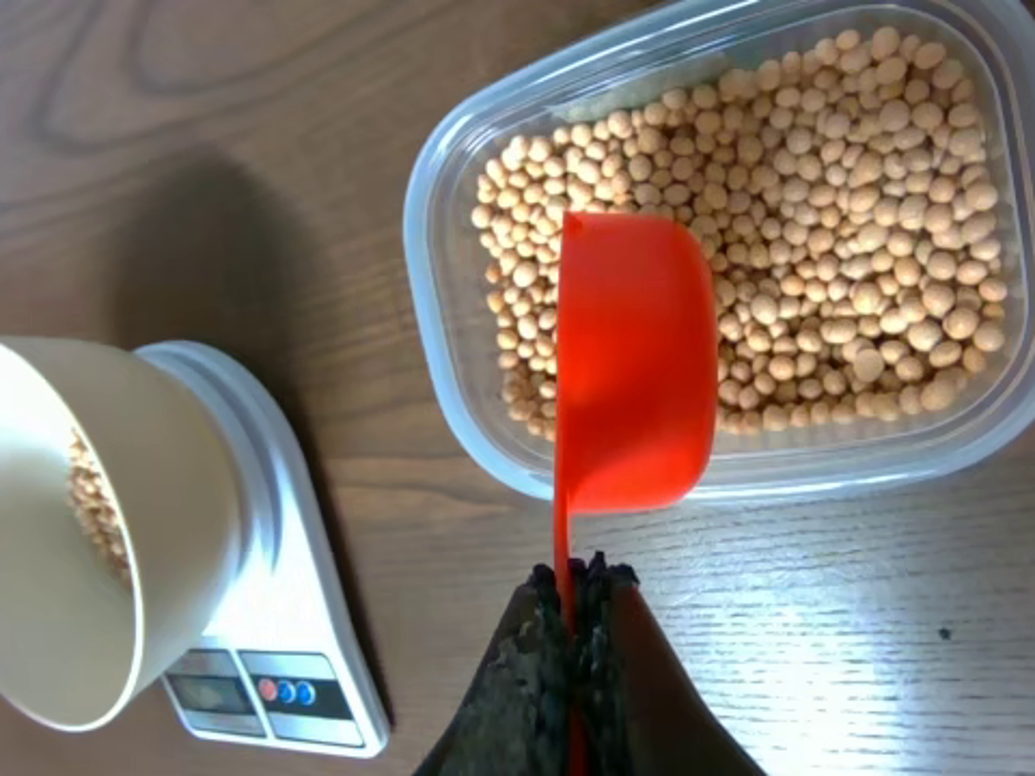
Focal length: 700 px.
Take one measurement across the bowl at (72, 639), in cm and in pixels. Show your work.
Actual size ~ 16.3 cm
Opposite edges: (67, 341), (67, 729)
Size in the image = 729 - 341 = 388 px
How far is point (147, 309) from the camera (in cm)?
37.4
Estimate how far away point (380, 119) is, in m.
0.29
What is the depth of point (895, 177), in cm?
16.5
